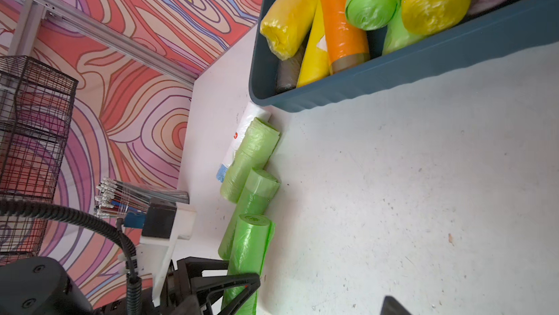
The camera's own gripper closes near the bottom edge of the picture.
Prompt: From the wrist cam's point of view, where is the yellow roll located at (437, 0) relative to the gripper's aim, horizontally and vertically? Answer in a sentence.
Response: The in-plane displacement between the gripper axis and the yellow roll located at (437, 0) amounts to 105 millimetres right and 123 millimetres up.

Prompt: Give me the in-plane correction for aiming the gripper at the orange roll located at (348, 48). Answer in a sentence.
Response: The planar move that aligns the end effector with the orange roll located at (348, 48) is 62 millimetres right and 98 millimetres up.

Prompt: What's the fingertip-to-target distance if the target is the paler green roll located at (254, 151)? Answer in a sentence.
Response: The Euclidean distance from the gripper fingertips to the paler green roll located at (254, 151) is 289 millimetres.

